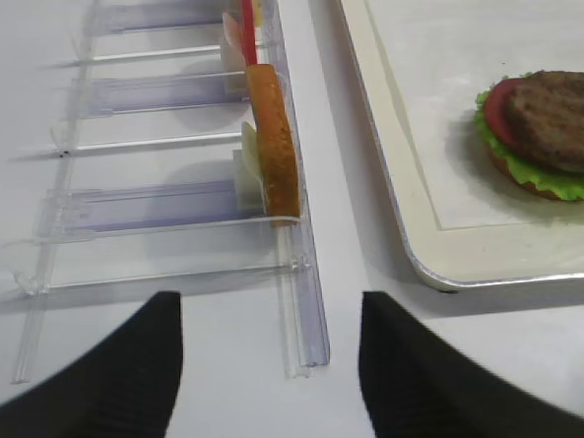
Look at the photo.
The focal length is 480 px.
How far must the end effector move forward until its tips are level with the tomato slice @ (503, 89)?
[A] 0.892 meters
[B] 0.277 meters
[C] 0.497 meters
[B]
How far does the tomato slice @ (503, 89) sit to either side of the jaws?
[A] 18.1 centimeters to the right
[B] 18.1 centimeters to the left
[A]
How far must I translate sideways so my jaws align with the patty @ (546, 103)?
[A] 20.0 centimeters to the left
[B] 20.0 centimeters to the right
[B]
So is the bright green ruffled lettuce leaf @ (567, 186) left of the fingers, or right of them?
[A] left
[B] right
[B]
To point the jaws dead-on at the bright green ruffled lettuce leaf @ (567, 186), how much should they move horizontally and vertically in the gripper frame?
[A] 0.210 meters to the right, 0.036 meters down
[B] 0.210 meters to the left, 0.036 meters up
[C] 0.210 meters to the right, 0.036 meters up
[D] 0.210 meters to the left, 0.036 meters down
[A]
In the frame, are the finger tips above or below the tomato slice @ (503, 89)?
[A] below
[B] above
[A]
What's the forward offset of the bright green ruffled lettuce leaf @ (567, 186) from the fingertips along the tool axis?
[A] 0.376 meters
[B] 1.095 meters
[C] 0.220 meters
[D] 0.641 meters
[C]
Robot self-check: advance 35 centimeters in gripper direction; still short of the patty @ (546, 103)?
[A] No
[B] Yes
[A]
